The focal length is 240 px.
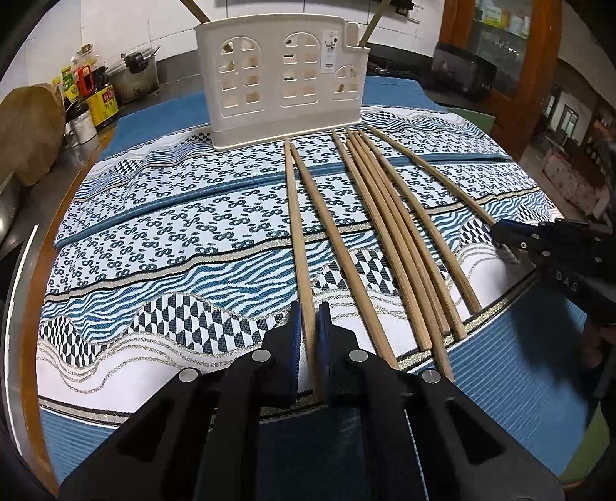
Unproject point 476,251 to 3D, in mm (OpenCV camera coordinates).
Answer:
(136, 2, 161)

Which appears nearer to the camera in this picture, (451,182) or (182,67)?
(451,182)

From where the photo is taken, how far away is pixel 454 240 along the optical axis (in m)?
0.167

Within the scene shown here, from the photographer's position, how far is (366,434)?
5.0 cm

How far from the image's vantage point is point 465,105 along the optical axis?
0.699 meters

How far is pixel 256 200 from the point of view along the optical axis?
18.3cm

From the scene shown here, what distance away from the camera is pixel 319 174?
20.7cm

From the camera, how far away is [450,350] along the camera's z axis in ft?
0.381

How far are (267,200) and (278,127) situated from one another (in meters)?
0.108

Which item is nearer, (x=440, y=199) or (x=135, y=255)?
(x=135, y=255)

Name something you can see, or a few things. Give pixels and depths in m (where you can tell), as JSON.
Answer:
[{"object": "round wooden board", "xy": [27, 131]}, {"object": "patterned blue-and-white mat", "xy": [173, 216], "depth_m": 0.171}, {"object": "cream utensil holder", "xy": [285, 81], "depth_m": 0.195}]

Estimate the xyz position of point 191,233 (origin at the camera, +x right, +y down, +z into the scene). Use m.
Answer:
(-0.088, -0.012, 0.160)

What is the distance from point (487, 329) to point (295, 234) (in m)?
0.151

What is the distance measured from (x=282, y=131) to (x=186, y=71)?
0.883 meters

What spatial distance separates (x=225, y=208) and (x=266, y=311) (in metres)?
0.092

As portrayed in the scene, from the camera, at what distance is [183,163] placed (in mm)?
212

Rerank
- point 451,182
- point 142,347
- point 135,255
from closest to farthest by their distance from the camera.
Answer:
point 142,347 < point 135,255 < point 451,182

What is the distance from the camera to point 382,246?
0.528 feet
